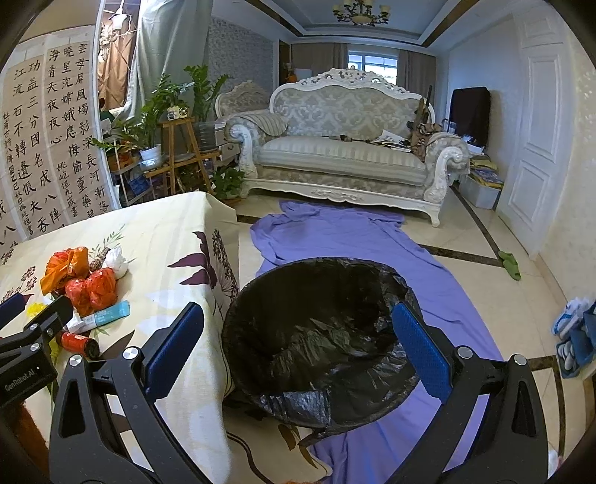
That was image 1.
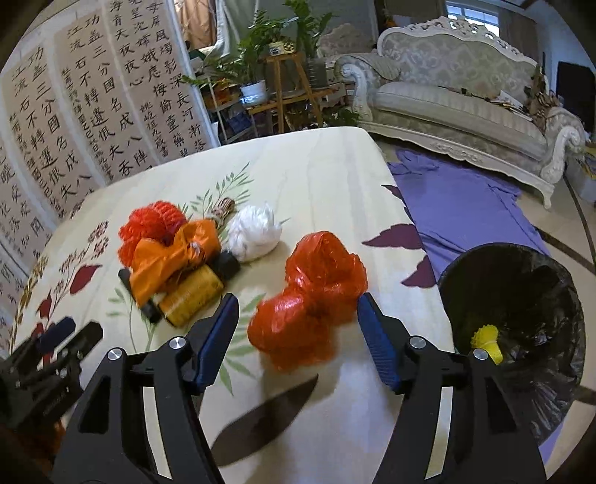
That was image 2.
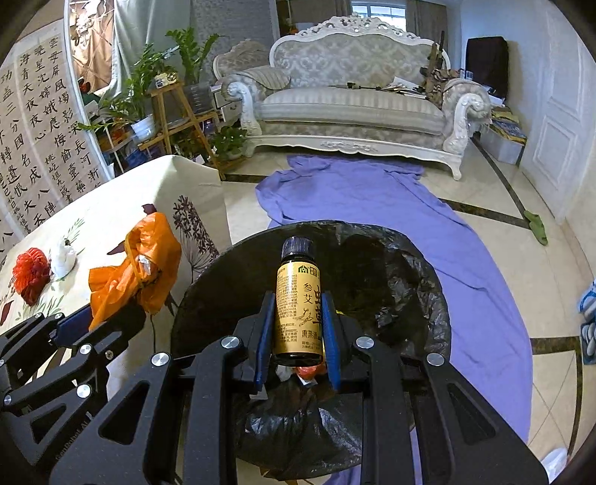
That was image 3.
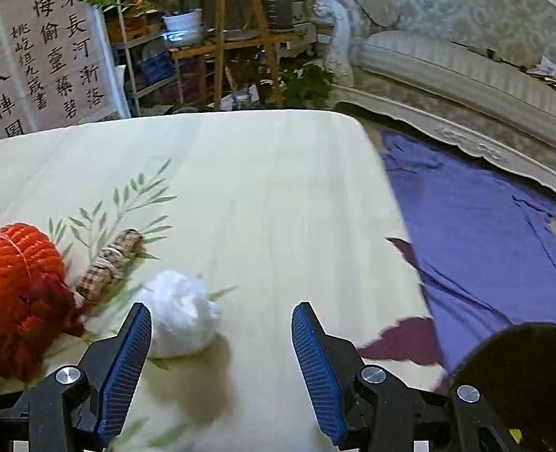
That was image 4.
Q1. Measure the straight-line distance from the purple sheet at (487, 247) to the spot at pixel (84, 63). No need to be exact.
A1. 155 cm

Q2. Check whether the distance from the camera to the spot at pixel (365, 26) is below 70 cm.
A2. no

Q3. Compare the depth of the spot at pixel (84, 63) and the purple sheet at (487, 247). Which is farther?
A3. the purple sheet at (487, 247)

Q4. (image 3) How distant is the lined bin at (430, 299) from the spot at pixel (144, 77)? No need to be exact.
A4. 162 cm

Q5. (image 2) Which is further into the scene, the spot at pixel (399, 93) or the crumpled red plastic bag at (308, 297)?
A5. the spot at pixel (399, 93)

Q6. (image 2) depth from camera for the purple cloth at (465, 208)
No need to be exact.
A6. 99 cm

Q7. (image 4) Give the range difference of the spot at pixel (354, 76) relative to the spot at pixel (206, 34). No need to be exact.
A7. 39 cm

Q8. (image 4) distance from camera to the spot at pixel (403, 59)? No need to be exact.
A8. 131 cm

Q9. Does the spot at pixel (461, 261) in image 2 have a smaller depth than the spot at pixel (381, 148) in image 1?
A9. yes

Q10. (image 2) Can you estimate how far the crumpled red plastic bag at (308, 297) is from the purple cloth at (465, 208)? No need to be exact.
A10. 127 cm

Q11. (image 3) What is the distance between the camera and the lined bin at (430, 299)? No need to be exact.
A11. 20 cm

